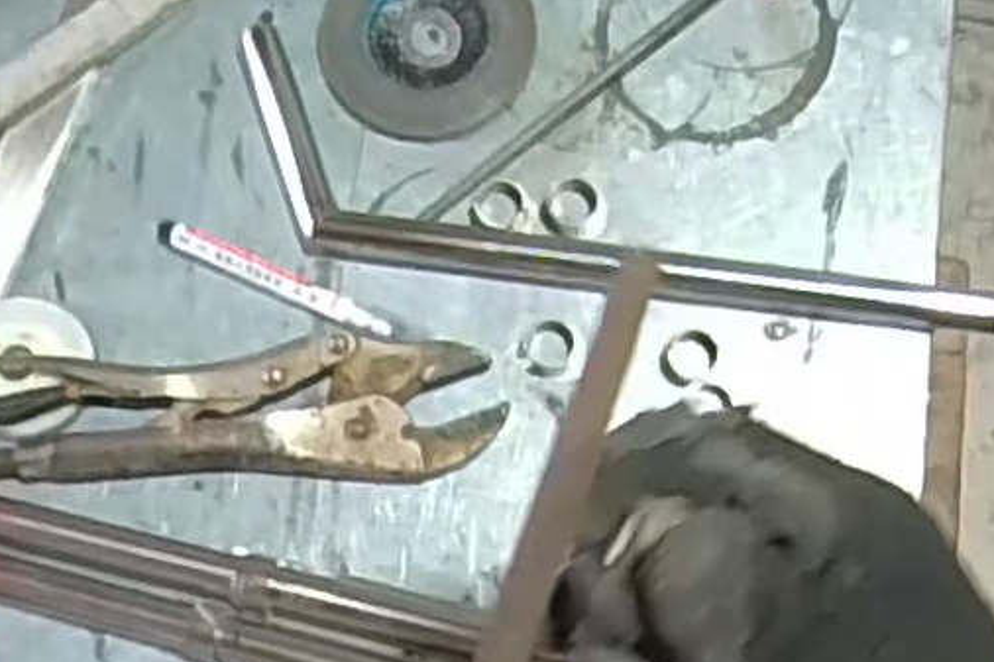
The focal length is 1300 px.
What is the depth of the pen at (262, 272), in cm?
56.3
